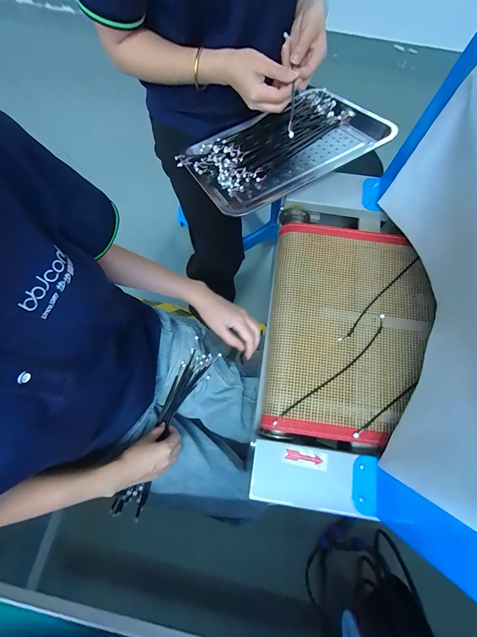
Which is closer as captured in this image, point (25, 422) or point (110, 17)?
point (25, 422)

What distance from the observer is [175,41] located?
0.504m

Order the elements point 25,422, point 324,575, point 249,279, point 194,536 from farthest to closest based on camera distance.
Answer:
1. point 249,279
2. point 194,536
3. point 324,575
4. point 25,422

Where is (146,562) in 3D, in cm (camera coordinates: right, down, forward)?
(-28.7, 76.5, 86.4)

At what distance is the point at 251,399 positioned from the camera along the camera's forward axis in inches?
24.19

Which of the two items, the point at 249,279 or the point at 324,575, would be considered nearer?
the point at 324,575

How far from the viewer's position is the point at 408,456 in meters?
0.364

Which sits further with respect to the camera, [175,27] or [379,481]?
[175,27]

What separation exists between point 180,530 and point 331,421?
0.863m

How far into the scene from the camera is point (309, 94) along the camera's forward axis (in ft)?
2.167

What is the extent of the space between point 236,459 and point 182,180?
26.83 inches

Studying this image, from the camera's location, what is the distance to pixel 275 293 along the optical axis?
0.542 metres

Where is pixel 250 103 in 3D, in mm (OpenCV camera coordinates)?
(22, -389, 498)

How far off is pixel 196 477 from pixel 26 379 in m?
0.380

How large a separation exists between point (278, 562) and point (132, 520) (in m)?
0.514

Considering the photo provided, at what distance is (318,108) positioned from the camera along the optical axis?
634mm

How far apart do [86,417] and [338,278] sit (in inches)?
18.60

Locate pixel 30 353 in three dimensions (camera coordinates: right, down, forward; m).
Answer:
(-0.186, 0.031, 0.246)

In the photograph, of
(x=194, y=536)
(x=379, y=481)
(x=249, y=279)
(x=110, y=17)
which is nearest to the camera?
(x=379, y=481)

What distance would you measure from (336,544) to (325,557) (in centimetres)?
5.5

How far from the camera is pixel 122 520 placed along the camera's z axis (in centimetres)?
95.4

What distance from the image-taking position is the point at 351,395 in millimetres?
465

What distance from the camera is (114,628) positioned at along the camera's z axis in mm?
278
